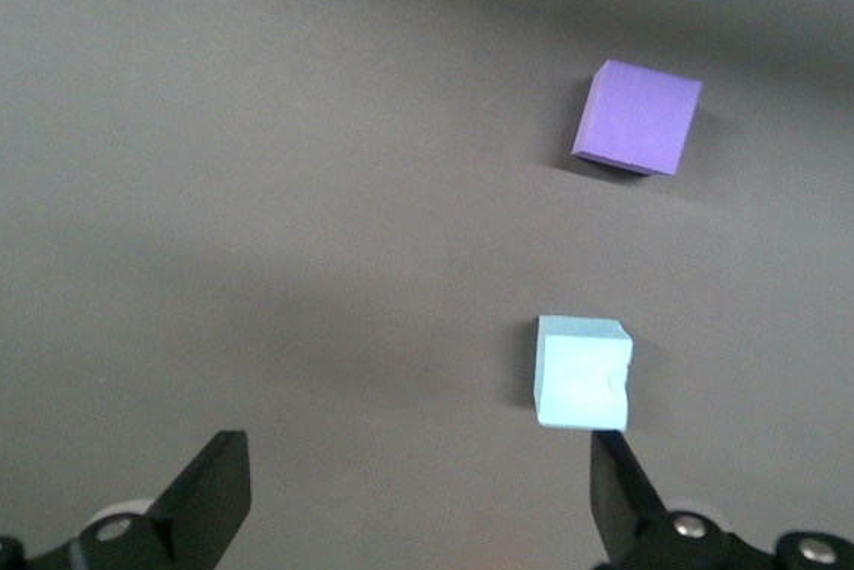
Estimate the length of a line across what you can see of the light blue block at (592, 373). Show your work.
Real size ≈ 5.9 cm
Edge pixels: (537, 370), (627, 375)
Size in the image = sqrt((627 - 537)^2 + (375 - 370)^2) = 90 px
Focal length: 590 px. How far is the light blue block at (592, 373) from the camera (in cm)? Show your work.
Depth = focal length * real size / size in the image = 590 * 5.9 / 90 = 38.7 cm
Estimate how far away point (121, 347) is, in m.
0.485
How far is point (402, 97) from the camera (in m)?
0.444
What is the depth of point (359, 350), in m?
0.465
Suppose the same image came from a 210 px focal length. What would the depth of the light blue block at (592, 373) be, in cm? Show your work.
Depth = focal length * real size / size in the image = 210 * 5.9 / 90 = 13.8 cm
